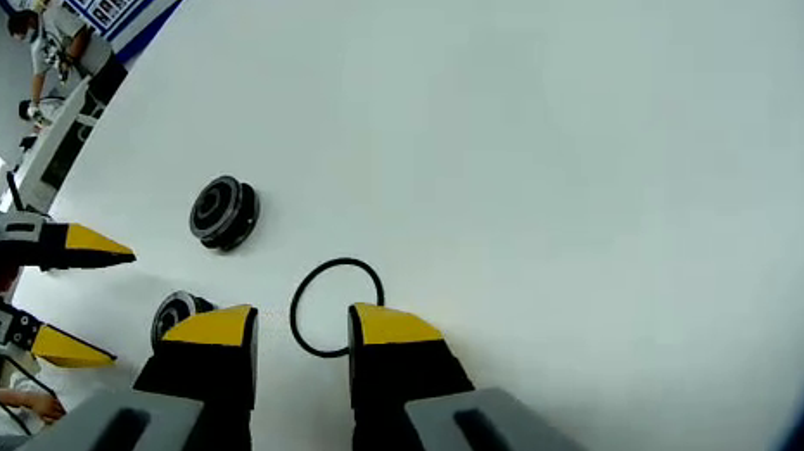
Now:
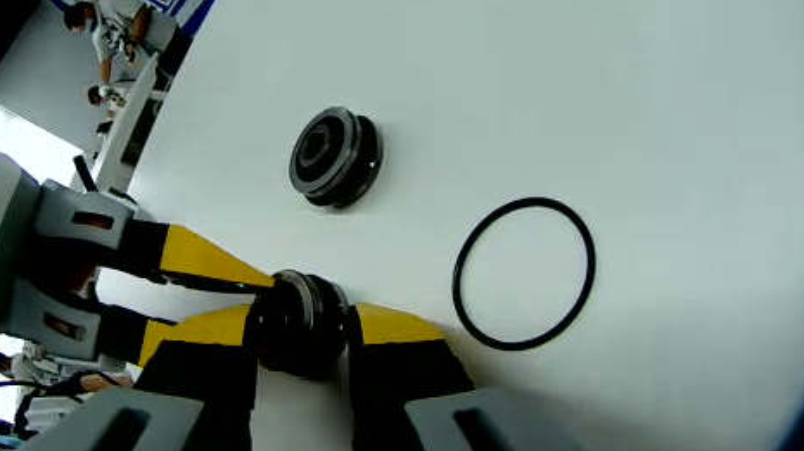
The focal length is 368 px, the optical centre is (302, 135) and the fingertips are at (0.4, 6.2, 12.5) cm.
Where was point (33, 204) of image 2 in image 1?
out of view
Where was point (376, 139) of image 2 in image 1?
[253, 203]
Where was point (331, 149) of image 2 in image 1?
[219, 207]
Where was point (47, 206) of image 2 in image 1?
out of view
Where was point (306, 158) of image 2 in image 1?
[202, 211]
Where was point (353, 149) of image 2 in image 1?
[235, 209]
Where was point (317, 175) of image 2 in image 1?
[208, 225]
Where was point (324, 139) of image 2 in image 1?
[216, 199]
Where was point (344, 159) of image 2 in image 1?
[228, 216]
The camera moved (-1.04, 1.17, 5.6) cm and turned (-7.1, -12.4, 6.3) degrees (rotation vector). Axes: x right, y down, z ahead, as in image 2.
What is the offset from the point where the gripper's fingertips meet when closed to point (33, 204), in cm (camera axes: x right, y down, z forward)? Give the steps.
Match in image 1: out of view, so can't triangulate
Depth by eye ≈ 14.7 cm
Right of the camera ≈ -13.6 cm
Down from the camera ≈ 3.5 cm
Offset = (right, down, depth) − fingertips = (-13.6, 3.5, 14.7) − (0.4, 6.2, 12.5) = (-14.0, -2.7, 2.2) cm
Between the fingers? no
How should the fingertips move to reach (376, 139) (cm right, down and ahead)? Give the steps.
Match in image 1: (253, 203)
Lens distortion: small
With the camera's turn undone = (253, 203) rotated by (7.1, 12.4, -6.3) degrees = (338, 157)
Shift in x = 338 − 376 = -38 px
Pixels from centre = 338 − 302 = 36 px
Depth = (focal length × move right − pixels from centre × move ahead) ÷ shift = (368 × (-1.04) − 36 × 5.6) ÷ (-38) = (-382.72 − 201.6) ÷ (-38) = -584.32 ÷ (-38) = 15.4 cm
Right of the camera = (x − centre x) × depth ÷ focal length = (376 − 302) × 15.4 ÷ 368 = 3.1 cm
Down from the camera = (y − centre y) × depth ÷ focal length = (139 − 135) × 15.4 ÷ 368 = 0.2 cm
Offset = (right, down, depth) − fingertips = (3.1, 0.2, 15.4) − (0.4, 6.2, 12.5) = (2.7, -6.0, 2.9) cm
Between the fingers? no
